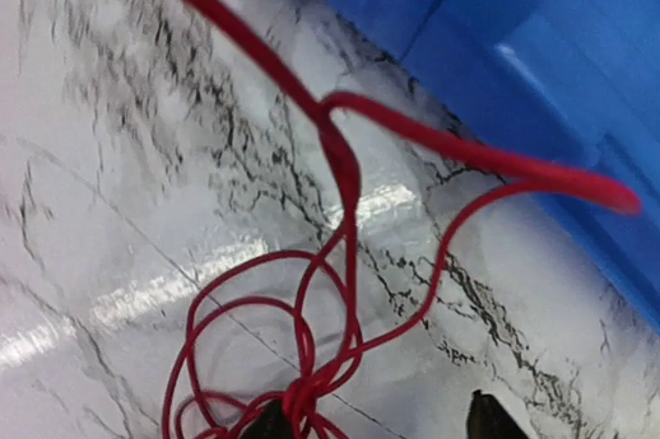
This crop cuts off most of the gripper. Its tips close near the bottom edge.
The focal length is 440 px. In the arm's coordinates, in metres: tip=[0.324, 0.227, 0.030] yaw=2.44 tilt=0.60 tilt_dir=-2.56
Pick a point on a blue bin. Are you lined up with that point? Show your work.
Blue bin: at (602, 34)
Spot straight below the gripper: (366, 391)
Error right in the picture ≈ 0.086 m
Error up in the picture ≈ 0.115 m
Picture right, in the arm's axes = (cos(yaw), sin(yaw)) = (cos(2.44), sin(2.44)) = (-0.764, 0.645)
Picture up, in the arm's axes = (-sin(yaw), cos(yaw)) = (-0.645, -0.764)
Move = error right * picture right + error up * picture up = 0.086 * (-0.764, 0.645) + 0.115 * (-0.645, -0.764) = (-0.140, -0.032) m
Target = tip + move = (0.324, 0.227) + (-0.140, -0.032) = (0.184, 0.195) m
Distance to move = sqrt((-0.140)^2 + (-0.032)^2) = 0.144 m
Lined up (within 0.02 m)? 0.144 >= 0.02, so no
